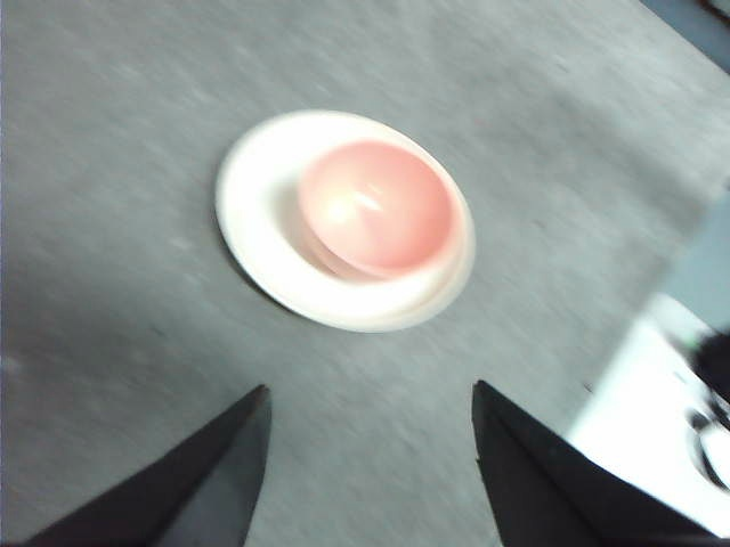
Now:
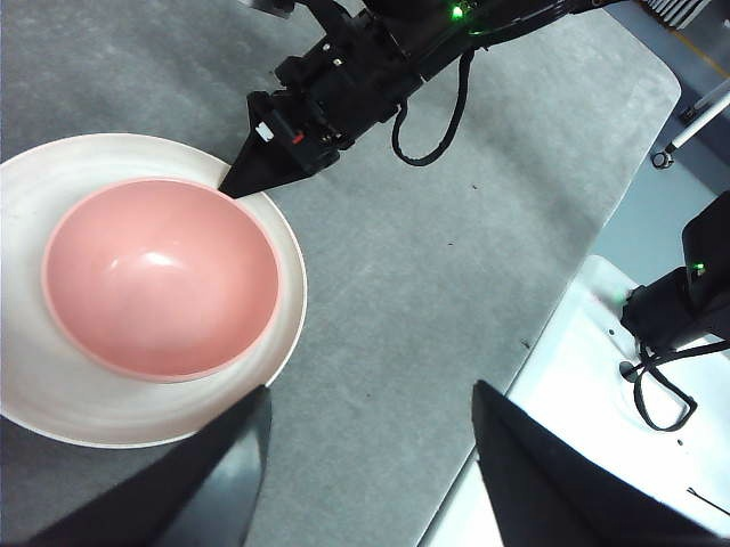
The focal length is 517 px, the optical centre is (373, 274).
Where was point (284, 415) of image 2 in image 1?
[344, 446]
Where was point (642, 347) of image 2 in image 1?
[714, 396]
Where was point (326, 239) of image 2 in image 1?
hidden
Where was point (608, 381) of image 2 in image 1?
[676, 431]
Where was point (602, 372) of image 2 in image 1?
[670, 421]
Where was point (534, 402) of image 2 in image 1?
[595, 449]
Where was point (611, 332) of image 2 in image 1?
[682, 379]
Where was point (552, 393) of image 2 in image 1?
[615, 441]
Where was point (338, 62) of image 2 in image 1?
moved
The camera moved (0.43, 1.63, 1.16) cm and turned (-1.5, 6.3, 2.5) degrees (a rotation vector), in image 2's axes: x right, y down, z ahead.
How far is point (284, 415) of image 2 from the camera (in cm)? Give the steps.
Match in image 1: (344, 446)
Lens distortion: small
Corrected for the turn = (344, 446) rotated by (1.5, -6.3, -2.5) degrees = (294, 435)
Disparity in y = 435 − 415 = 20 px
Pixels from centre = 435 − 274 = 161 px
Depth = (focal length × move down − pixels from centre × move ahead) / disparity = (517 × 1.63 − 161 × 1.16) / 20 = (842.71 − 186.76) / 20 = 655.95 / 20 = 32.8 cm
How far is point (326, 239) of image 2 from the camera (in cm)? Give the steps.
Match in image 1: hidden, so can't triangulate
Depth ≈ 40.5 cm
